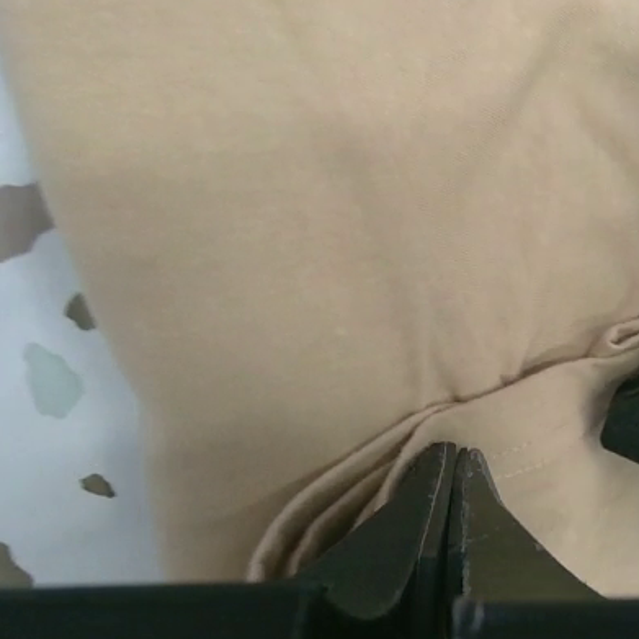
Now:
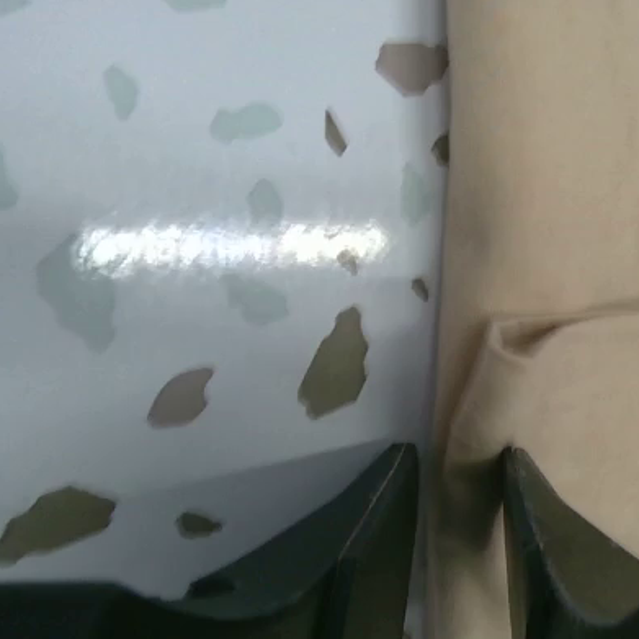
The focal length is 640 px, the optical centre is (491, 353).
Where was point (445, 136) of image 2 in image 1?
[84, 291]
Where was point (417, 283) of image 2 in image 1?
[91, 480]
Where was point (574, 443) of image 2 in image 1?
hidden
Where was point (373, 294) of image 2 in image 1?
[20, 517]
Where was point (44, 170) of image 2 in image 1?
out of view
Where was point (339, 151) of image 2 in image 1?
out of view
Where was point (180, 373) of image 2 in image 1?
out of view
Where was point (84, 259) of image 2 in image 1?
out of view
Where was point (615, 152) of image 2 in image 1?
[356, 234]
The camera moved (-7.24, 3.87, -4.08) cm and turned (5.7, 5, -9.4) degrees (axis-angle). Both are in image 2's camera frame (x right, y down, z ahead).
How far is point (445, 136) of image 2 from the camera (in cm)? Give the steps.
Same point in image 1: (84, 291)
Lens distortion: small
Without the rotation = (84, 291) rotated by (-5.7, -5, 9.4) degrees = (17, 279)
Parallax in x = 17 - 445 = -428 px
Pixels from centre = 17 - 491 = -474 px
Depth = (focal length × move right - pixels from centre × move ahead) / parallax = (640 × (-7.24) - (-474) × (-4.08)) / (-428) = (-4633.6 - 1933.92) / (-428) = -6567.52 / (-428) = 15.3 cm
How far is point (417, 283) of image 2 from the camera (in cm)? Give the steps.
Same point in image 1: (91, 480)
Lens distortion: small
Without the rotation = (91, 480) rotated by (-5.7, -5, 9.4) degrees = (-23, 479)
Parallax in x = -23 - 417 = -440 px
Pixels from centre = -23 - 491 = -514 px
Depth = (focal length × move right - pixels from centre × move ahead) / parallax = (640 × (-7.24) - (-514) × (-4.08)) / (-440) = (-4633.6 - 2097.12) / (-440) = -6730.72 / (-440) = 15.3 cm
